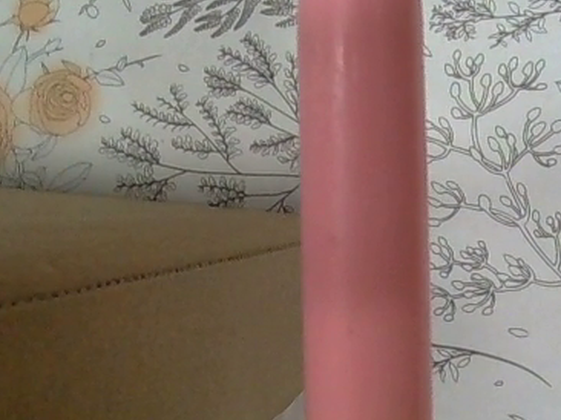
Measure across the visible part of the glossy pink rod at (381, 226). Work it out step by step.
True span: about 1.1 cm
Edges: (303, 228), (426, 225)
Apparent span = sqrt((426 - 303)^2 + (228 - 225)^2) = 123 px
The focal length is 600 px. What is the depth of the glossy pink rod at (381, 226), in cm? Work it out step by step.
Depth = focal length * true span / apparent span = 600 * 1.1 / 123 = 5.4 cm
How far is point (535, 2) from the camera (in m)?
0.214
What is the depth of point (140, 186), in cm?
23.3
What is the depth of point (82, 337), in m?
0.066
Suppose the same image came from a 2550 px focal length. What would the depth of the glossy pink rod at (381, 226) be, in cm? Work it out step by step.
Depth = focal length * true span / apparent span = 2550 * 1.1 / 123 = 22.8 cm
